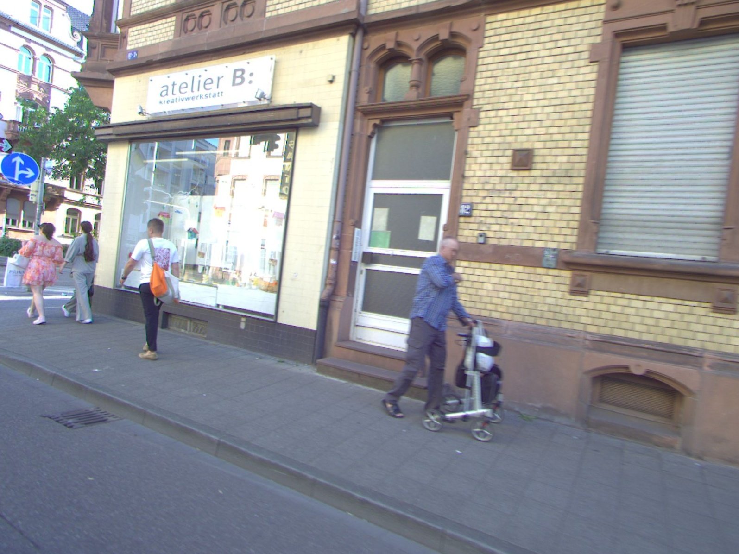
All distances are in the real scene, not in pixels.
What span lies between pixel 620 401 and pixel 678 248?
1.58 m

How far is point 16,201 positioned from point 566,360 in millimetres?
44562

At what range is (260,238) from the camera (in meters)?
7.79

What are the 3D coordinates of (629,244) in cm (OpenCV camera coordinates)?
(271, -33, 477)

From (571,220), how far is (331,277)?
304cm

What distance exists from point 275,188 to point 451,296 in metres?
8.92

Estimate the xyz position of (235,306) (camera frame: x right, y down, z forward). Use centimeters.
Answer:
(-210, 45, 713)

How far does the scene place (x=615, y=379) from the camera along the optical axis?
15.4 feet

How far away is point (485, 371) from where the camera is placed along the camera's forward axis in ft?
13.8

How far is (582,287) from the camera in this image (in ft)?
15.7

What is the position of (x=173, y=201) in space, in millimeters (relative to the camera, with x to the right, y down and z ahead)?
(-3971, -1465, 9297)

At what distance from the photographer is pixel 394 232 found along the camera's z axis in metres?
6.19

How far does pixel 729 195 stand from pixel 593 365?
2.00 meters

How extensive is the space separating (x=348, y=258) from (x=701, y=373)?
4.09m

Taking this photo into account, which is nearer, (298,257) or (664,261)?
(664,261)

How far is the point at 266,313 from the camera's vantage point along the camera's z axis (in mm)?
6803

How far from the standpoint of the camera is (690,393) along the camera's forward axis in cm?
421

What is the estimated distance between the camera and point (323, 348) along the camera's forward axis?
6.16m

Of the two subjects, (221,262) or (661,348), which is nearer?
(661,348)

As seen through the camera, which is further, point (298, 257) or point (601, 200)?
point (298, 257)

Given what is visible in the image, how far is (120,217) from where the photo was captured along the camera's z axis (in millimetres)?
8576

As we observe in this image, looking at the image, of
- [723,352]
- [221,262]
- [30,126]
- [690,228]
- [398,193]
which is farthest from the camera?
[30,126]

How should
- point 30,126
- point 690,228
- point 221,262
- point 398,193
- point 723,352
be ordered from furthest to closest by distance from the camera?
point 30,126 > point 221,262 > point 398,193 > point 690,228 > point 723,352
